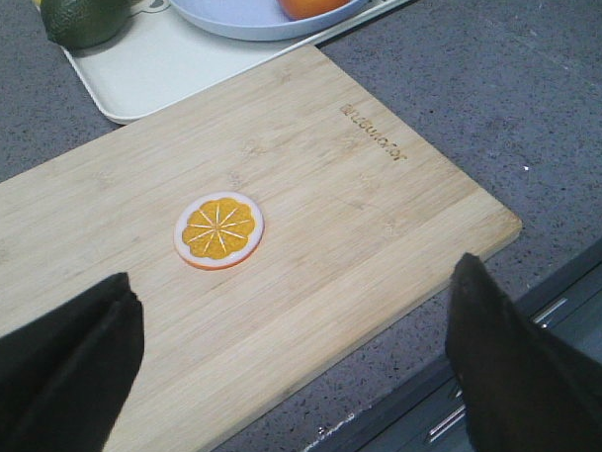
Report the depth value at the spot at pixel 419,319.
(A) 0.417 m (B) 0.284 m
B
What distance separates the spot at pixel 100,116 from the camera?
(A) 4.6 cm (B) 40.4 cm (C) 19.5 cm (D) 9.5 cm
B
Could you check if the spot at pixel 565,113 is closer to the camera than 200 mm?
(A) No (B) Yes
A
